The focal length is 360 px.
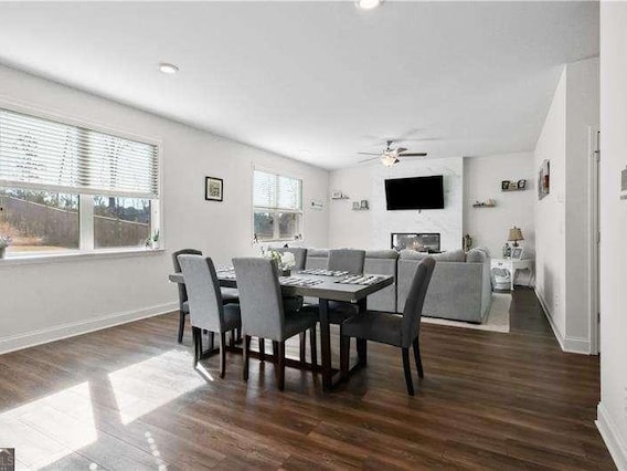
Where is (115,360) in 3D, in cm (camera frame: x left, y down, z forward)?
(175, 110, 310)

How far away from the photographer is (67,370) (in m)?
2.86

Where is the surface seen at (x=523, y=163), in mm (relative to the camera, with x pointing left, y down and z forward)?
(-4186, -1445, 7379)

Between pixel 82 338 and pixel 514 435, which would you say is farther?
pixel 82 338

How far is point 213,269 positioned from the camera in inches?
107

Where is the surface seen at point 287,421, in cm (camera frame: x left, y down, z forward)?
(16, 113, 217)

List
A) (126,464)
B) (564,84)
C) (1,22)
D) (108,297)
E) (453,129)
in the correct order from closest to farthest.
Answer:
1. (126,464)
2. (1,22)
3. (564,84)
4. (108,297)
5. (453,129)

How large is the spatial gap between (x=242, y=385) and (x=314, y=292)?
902 millimetres

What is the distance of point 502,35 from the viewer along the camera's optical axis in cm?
290

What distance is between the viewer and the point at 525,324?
4405 mm

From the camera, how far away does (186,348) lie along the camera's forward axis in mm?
3430

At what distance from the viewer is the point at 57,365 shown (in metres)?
2.97

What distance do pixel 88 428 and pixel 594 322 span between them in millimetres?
4079

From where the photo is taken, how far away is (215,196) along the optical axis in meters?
5.68

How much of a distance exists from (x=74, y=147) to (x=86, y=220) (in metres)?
0.81

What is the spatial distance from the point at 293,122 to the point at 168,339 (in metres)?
3.30

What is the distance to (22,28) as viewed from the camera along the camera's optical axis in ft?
8.68

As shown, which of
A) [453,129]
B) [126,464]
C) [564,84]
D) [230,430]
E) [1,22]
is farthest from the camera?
[453,129]

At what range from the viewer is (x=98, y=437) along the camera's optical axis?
1.97m

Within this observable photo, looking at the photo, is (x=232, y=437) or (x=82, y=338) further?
(x=82, y=338)

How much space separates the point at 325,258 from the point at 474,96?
266 cm

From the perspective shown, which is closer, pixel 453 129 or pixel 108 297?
pixel 108 297

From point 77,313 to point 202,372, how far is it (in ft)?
6.48
